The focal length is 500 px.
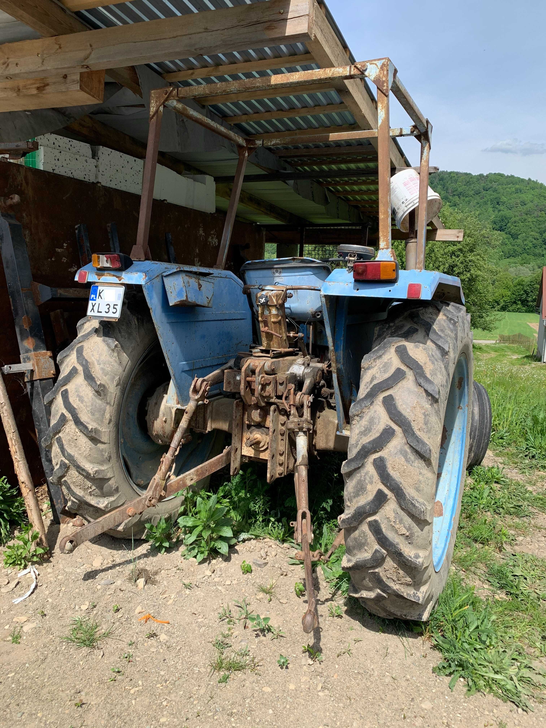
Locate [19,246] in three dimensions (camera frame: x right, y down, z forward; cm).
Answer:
(-179, -83, 351)

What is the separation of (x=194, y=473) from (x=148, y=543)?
713 millimetres

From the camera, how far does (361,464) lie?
7.11ft

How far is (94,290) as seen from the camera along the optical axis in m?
2.83

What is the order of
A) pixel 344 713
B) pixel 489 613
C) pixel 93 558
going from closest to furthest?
pixel 344 713
pixel 489 613
pixel 93 558

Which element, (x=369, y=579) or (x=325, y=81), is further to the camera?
(x=325, y=81)

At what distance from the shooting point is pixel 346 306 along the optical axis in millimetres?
2756

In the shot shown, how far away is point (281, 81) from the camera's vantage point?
2678 mm

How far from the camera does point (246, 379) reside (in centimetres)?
281

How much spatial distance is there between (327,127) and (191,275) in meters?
2.46

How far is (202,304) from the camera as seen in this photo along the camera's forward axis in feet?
9.93

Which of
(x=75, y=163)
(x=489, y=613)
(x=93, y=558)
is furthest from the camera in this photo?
(x=75, y=163)

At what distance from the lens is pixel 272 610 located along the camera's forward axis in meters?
2.60

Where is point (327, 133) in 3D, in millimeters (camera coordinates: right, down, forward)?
(444, -1859, 4016)

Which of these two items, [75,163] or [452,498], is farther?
[75,163]

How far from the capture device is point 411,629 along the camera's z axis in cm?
246

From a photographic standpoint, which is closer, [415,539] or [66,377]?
[415,539]

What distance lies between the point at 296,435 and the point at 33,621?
1672 millimetres

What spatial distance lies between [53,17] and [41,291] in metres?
1.67

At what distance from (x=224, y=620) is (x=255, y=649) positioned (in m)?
0.27

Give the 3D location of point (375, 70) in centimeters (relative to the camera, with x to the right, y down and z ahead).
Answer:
(52, -149, 252)

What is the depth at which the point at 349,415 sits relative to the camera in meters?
2.53

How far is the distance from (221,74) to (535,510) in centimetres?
394
